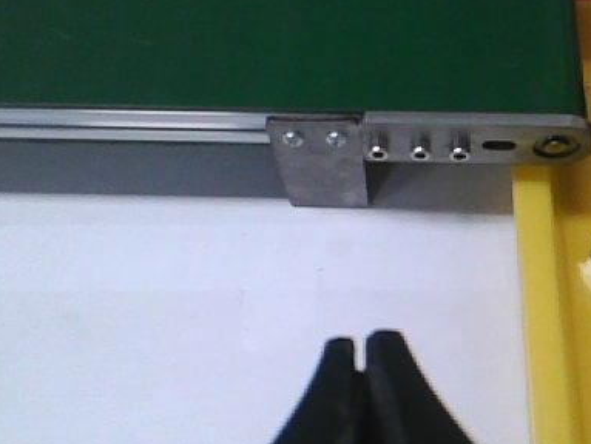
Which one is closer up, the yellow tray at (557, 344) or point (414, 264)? yellow tray at (557, 344)
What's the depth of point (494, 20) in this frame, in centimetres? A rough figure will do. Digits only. 27
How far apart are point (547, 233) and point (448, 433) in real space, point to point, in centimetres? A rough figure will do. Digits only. 21
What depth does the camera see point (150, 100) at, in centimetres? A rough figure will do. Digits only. 27
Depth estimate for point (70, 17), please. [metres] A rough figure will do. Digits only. 0.29
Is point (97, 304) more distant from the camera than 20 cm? Yes
